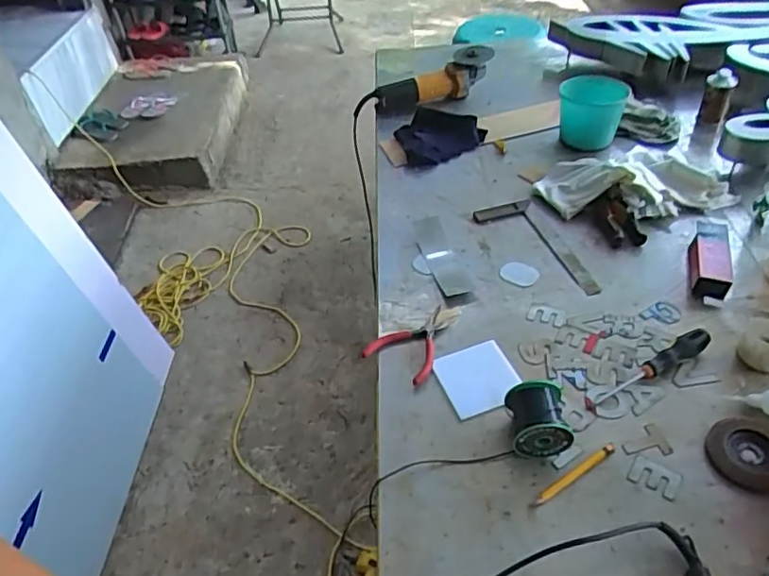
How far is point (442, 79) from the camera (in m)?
1.357
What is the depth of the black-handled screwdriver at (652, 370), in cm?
80.5
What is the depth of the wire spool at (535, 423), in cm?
74.3
